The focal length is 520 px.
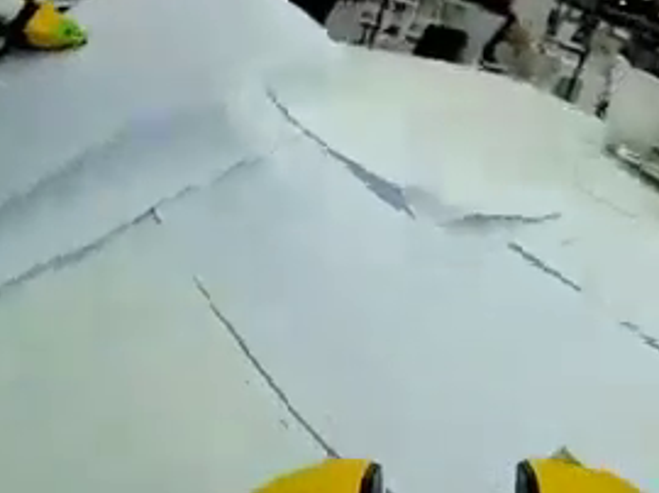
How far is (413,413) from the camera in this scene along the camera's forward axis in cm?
17.9

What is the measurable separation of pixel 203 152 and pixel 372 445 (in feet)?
0.724

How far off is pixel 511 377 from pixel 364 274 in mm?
87

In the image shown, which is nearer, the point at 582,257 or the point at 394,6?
the point at 582,257

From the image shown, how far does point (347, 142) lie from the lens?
415mm

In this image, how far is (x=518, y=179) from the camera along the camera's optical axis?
453 mm

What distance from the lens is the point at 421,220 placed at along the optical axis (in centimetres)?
31.9

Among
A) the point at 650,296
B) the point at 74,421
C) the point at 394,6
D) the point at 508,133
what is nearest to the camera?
the point at 74,421

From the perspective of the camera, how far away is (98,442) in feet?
0.452

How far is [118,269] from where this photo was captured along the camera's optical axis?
0.210 meters

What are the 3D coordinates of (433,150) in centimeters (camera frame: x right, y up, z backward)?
(9.4, 8.9, -45.8)

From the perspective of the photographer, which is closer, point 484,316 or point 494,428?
point 494,428

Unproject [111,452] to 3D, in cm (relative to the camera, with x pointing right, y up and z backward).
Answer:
(-6.8, -6.0, -13.6)

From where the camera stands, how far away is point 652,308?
293 mm

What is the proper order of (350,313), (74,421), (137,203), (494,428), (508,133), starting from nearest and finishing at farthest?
(74,421) < (494,428) < (350,313) < (137,203) < (508,133)

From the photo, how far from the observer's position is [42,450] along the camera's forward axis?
128 millimetres

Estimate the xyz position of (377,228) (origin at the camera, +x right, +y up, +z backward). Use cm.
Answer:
(2.8, 1.1, -29.8)

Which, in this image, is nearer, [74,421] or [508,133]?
[74,421]

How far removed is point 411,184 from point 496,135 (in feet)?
0.864

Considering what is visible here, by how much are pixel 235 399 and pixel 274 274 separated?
3.05 inches

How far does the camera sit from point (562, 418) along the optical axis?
7.45 inches

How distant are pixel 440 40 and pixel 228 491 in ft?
7.947

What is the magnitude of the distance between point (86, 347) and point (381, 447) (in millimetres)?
109
